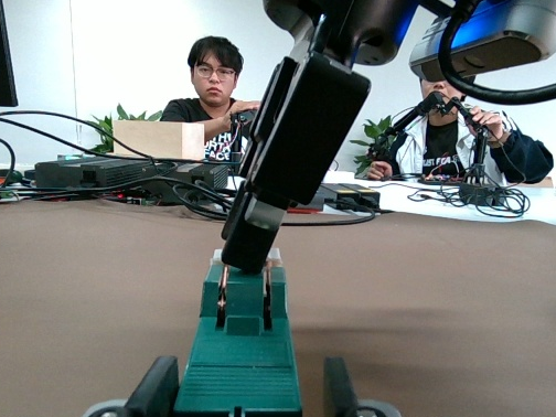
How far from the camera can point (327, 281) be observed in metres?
0.359

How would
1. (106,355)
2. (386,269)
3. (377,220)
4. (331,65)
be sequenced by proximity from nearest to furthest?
(331,65)
(106,355)
(386,269)
(377,220)

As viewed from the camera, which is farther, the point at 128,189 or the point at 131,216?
the point at 128,189

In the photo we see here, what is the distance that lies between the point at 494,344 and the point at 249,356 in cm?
17.0

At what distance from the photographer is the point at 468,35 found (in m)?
0.230

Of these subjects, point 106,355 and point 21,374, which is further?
point 106,355

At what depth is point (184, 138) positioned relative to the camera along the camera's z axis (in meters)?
1.165

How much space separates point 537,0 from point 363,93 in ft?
0.349

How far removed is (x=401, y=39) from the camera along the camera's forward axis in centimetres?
19.2

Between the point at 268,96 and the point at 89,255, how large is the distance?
0.274 meters

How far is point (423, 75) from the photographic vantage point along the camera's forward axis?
0.271 meters

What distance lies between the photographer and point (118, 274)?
0.353 metres

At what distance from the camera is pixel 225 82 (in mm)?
1704

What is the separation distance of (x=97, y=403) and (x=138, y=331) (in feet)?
0.234

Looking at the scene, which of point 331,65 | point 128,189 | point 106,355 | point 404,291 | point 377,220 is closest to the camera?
point 331,65

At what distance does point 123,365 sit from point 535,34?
0.260 m

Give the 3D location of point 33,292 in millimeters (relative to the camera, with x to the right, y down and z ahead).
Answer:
(-177, 61, 308)

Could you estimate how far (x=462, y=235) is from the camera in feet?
1.831

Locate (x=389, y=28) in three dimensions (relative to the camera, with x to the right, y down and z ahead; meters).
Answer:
(0.048, -0.077, 0.185)

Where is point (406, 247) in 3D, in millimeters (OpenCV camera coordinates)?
(146, 45, 481)

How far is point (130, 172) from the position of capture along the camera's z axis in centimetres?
73.1

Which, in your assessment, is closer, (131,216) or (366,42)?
(366,42)

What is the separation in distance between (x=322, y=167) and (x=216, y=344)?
0.088 meters
